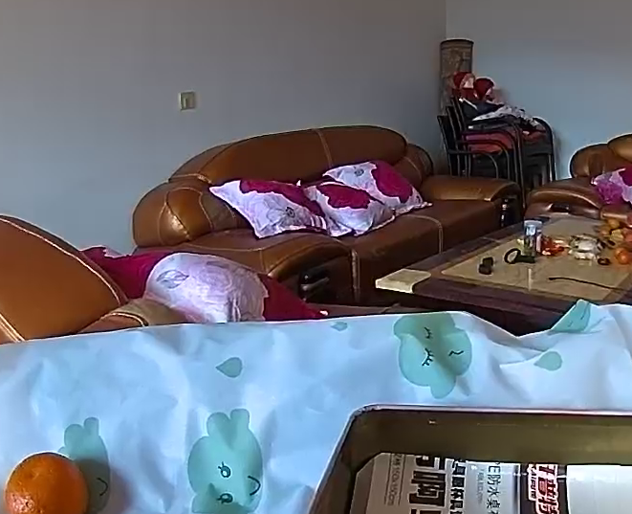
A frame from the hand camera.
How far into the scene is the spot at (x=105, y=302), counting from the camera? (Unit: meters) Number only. 1.19
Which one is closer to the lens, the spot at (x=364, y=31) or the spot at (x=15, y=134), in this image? spot at (x=15, y=134)
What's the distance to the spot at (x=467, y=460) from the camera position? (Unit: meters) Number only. 0.26
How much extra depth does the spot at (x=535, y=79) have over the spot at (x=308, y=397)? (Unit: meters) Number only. 3.92
